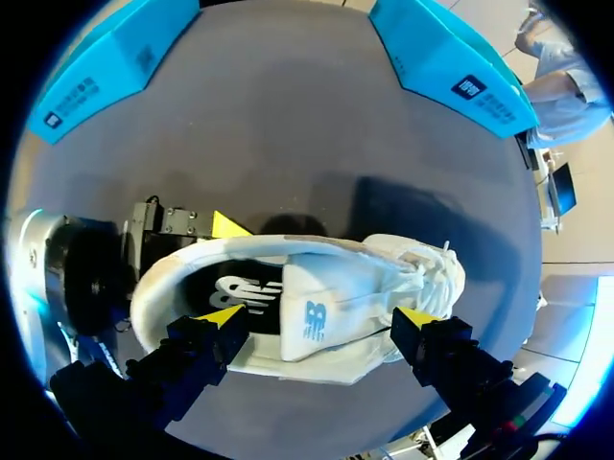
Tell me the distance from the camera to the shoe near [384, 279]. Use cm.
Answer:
12.5
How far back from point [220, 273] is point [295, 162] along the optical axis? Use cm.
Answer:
6.1
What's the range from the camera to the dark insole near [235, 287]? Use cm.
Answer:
14.1
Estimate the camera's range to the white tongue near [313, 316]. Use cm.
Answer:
10.3
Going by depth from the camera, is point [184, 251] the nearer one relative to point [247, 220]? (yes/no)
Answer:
yes
